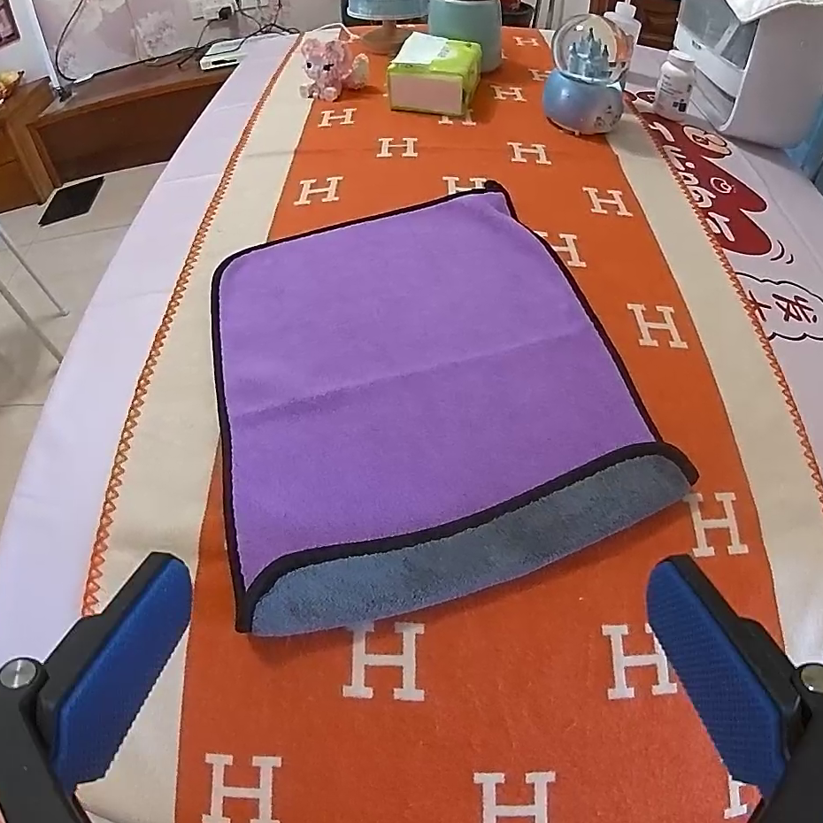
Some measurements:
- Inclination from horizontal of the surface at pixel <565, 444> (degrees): 1
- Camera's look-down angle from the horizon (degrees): 57
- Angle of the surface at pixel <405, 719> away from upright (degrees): 90
